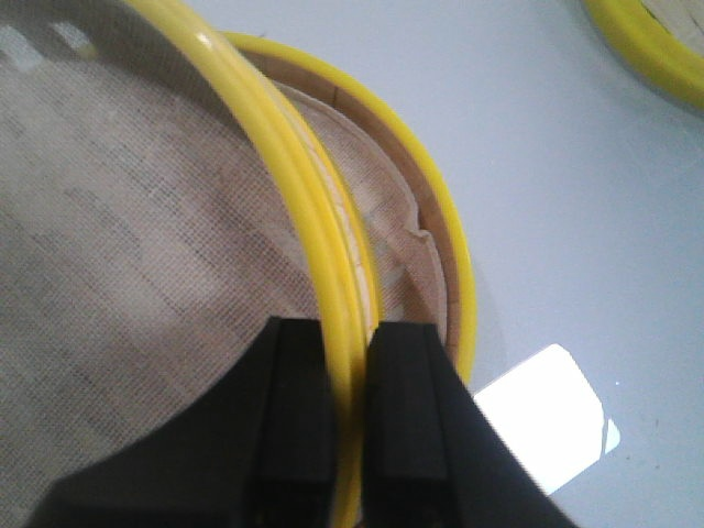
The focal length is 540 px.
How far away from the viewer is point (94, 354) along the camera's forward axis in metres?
0.145

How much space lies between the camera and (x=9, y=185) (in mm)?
151

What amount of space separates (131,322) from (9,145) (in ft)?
0.200

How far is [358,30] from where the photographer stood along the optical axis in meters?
0.296

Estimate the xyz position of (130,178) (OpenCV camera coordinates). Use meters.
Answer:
(-0.062, -0.017, 0.150)

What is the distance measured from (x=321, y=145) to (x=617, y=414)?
221 millimetres

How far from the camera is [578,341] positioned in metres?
0.273

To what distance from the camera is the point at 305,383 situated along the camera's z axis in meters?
0.092

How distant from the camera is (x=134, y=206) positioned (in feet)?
0.490

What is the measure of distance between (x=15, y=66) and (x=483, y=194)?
8.30 inches

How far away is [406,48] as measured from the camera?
29.6cm

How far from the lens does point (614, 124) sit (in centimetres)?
29.9

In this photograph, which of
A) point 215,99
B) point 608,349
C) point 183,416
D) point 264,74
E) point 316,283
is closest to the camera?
point 183,416

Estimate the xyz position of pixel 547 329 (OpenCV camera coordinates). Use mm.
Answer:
(98, 45, 272)

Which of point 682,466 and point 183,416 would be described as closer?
point 183,416

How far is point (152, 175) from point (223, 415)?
9.1 cm

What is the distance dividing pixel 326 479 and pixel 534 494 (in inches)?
1.05

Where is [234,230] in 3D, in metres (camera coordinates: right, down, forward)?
(-0.032, -0.002, 0.147)

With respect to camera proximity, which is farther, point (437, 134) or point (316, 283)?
point (437, 134)

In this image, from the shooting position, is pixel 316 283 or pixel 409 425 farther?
pixel 316 283

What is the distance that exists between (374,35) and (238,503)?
0.275 m

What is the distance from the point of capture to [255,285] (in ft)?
0.475

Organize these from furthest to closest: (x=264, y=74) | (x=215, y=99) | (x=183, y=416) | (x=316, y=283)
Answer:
(x=264, y=74) → (x=215, y=99) → (x=316, y=283) → (x=183, y=416)
